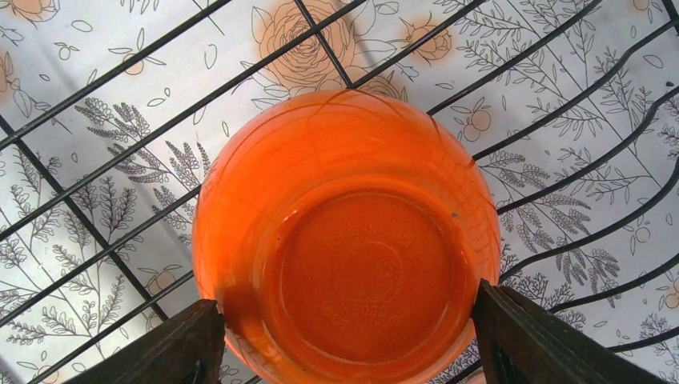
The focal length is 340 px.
- farther one between pixel 660,363 and pixel 407,269: Pixel 660,363
- lens-to-pixel 227,265 distance: 9.0 cm
- pixel 315,329 depth: 8.8 cm
